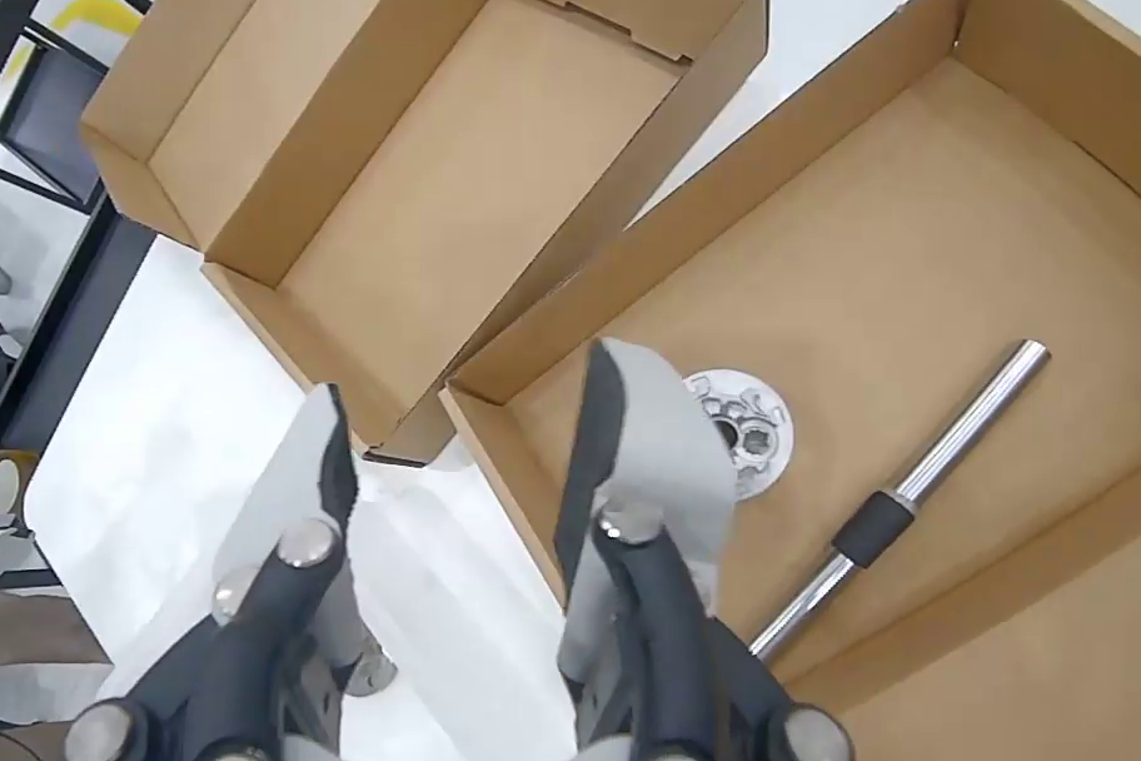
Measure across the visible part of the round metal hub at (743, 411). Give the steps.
True size ≈ 5.4 cm
Edge pixels: (724, 369), (775, 481)
Size in pixels = √((775 - 724)² + (481 - 369)²) = 123 px
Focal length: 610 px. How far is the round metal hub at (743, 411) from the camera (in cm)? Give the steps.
Distance = focal length · true size / size in pixels = 610 · 5.4 / 123 = 26.8 cm
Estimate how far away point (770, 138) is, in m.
0.289
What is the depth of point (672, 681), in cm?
6.6
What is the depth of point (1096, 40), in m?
0.228
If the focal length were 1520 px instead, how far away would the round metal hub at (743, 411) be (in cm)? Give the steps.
Distance = focal length · true size / size in pixels = 1520 · 5.4 / 123 = 66.7 cm
